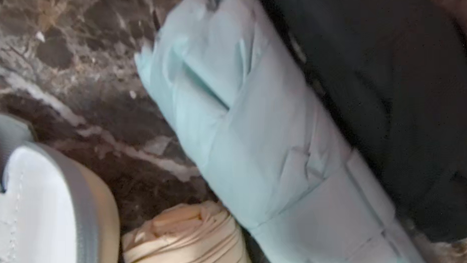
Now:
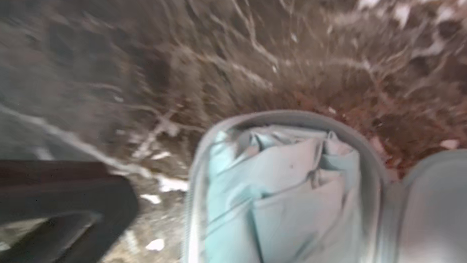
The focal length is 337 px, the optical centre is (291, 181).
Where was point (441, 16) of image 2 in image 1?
out of view
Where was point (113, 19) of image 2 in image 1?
out of view
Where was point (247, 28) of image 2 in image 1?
out of view
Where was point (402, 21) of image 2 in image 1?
out of view
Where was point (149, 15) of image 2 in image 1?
out of view
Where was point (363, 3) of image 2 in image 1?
out of view
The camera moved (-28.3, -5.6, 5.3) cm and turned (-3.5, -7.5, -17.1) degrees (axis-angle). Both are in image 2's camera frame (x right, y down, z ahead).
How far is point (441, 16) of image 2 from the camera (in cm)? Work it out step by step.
Match in image 1: out of view, so can't triangulate
Estimated depth: about 12.9 cm
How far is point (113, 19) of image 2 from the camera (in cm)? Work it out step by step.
Match in image 1: out of view, so can't triangulate
Estimated depth: about 14.9 cm
